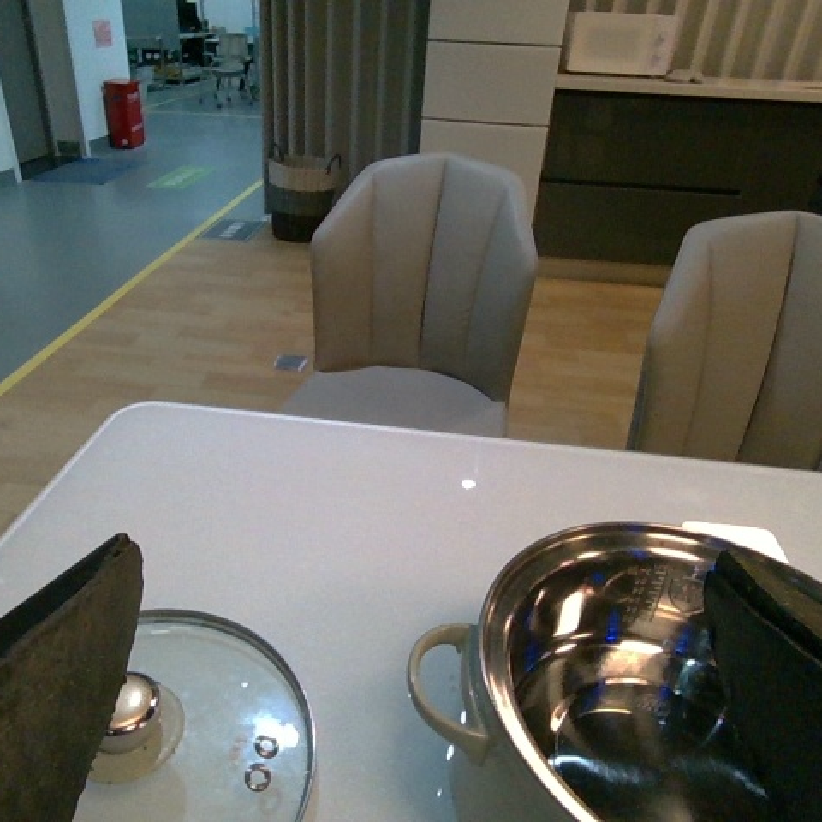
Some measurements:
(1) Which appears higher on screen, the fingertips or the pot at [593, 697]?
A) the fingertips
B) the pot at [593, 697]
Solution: A
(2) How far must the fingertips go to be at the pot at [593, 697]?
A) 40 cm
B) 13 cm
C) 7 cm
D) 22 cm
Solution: A
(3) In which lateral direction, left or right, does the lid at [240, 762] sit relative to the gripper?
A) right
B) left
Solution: B
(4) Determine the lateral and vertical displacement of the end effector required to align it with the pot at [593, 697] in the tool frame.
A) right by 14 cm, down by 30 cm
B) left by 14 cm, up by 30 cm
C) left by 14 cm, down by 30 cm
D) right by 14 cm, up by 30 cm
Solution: A
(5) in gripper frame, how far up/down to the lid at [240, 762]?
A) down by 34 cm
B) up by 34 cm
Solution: A
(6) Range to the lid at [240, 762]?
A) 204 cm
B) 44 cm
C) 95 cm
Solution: B
